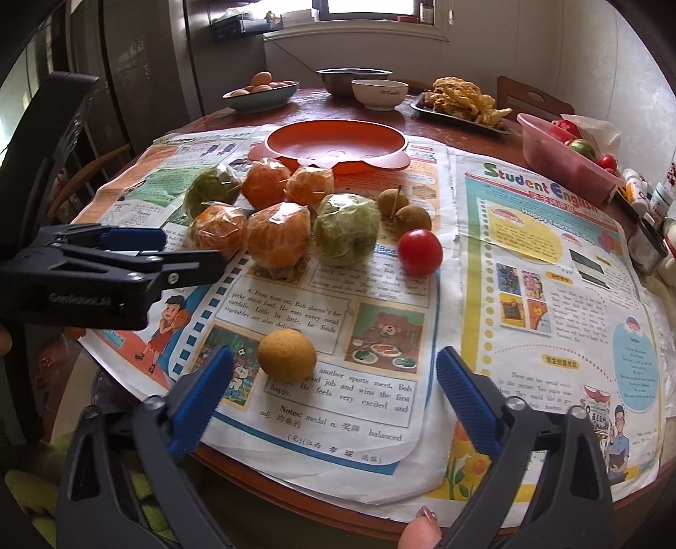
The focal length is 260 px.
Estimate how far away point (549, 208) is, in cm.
21.3
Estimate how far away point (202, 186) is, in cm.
17.7
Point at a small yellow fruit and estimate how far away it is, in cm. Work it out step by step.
Pixel: (286, 355)
Edge pixels: (257, 356), (317, 356)
Size in the image = 317 − 257 = 60 px
Physical size ≈ 2.7 cm
Distance = focal length × physical size ÷ size in the image = 260 × 2.7 ÷ 60 = 11.7 cm
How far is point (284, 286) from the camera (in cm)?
15.8
